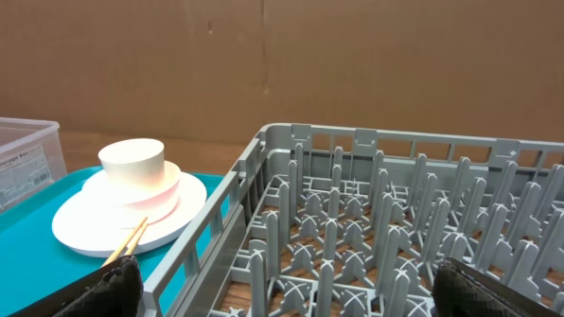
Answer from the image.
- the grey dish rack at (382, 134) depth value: 41.4 cm
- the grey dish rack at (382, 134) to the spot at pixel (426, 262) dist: 17.2 cm
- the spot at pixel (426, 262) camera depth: 31.8 cm
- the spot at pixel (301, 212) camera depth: 40.6 cm
